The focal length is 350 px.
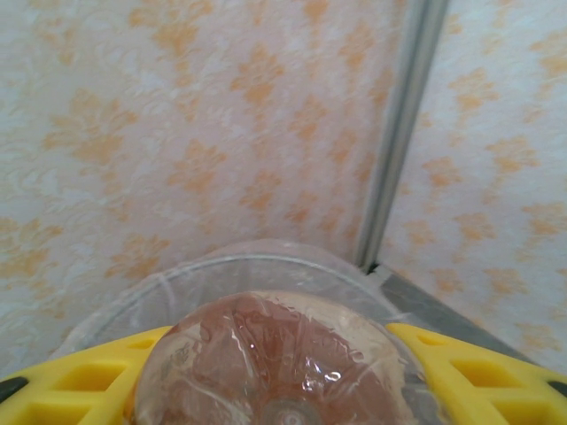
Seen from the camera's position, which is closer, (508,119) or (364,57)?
(364,57)

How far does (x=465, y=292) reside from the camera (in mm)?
575

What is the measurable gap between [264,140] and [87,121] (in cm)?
16.5

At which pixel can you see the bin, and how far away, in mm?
(221, 266), 298 mm

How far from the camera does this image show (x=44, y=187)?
22.1 cm

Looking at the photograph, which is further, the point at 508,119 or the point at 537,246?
the point at 537,246

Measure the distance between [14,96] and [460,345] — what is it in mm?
235

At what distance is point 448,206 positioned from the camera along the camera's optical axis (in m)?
0.53

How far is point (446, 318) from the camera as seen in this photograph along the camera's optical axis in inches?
22.83

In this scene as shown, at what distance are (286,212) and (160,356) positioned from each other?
1.222 feet

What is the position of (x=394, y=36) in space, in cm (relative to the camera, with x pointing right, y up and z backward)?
(14.0, 21.4, -41.8)

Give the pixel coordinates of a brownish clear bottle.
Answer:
(283, 350)

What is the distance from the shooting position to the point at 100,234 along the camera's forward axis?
0.27 metres

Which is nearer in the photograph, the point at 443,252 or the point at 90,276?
the point at 90,276

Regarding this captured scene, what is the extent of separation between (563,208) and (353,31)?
0.33m

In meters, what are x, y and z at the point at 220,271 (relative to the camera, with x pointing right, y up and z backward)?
(-0.050, -0.049, -0.296)

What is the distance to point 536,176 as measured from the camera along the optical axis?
16.76 inches

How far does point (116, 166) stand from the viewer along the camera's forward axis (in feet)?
0.82

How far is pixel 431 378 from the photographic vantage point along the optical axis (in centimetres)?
6.6
